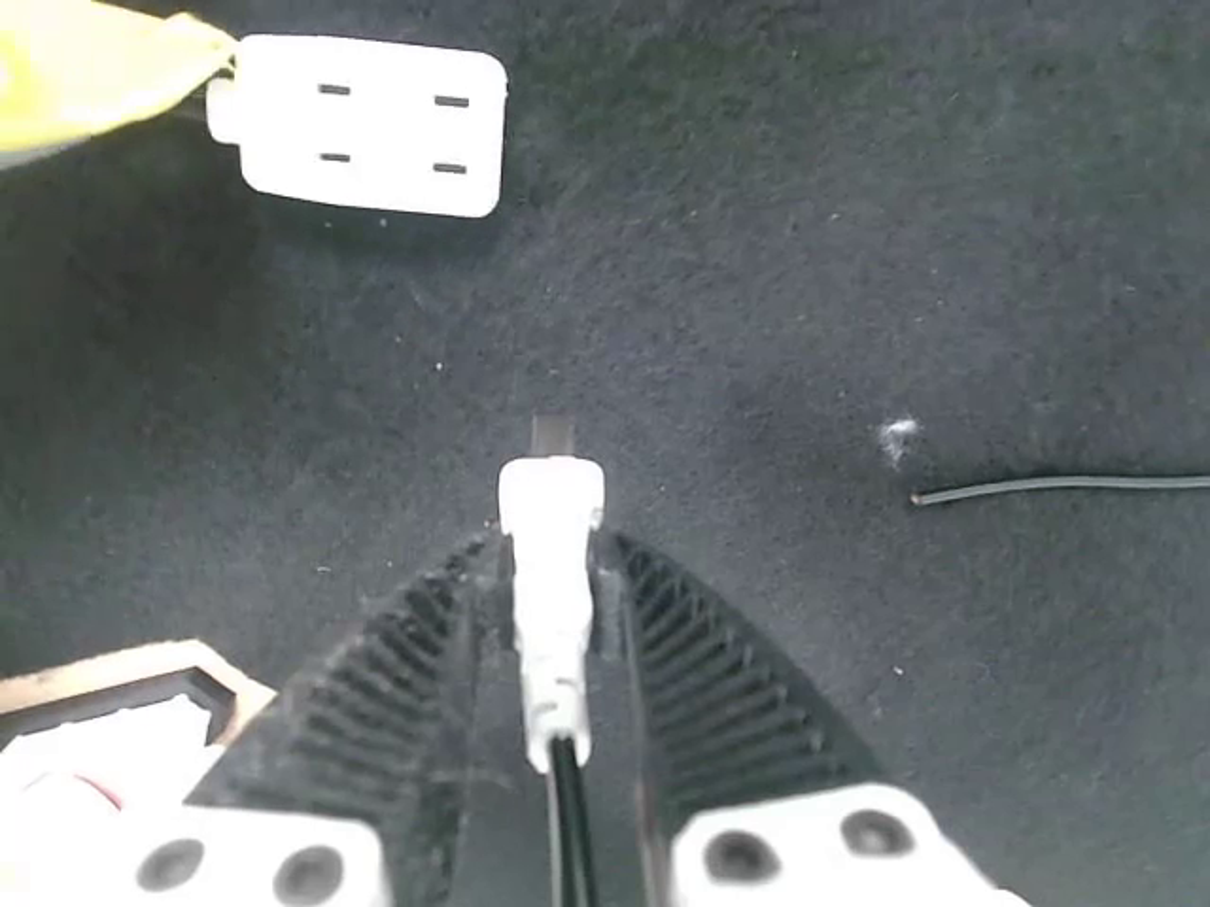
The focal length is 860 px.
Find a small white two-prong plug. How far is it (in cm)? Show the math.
Position in the image: (551, 507)
Opposite edges: (551, 456), (551, 739)
Span in the image = 739 - 456 = 283 px
Real span ≈ 4.2 cm
Depth = focal length × real span / span in the image = 860 × 4.2 / 283 = 12.8 cm
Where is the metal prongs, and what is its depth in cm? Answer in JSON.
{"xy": [551, 435], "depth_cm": 13.8}
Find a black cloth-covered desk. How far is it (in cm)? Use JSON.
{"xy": [908, 284], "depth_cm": 19.8}
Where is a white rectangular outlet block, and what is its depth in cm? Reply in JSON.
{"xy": [369, 123], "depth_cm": 16.7}
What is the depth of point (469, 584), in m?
0.11
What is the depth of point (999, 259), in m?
0.20
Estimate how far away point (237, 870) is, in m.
0.07
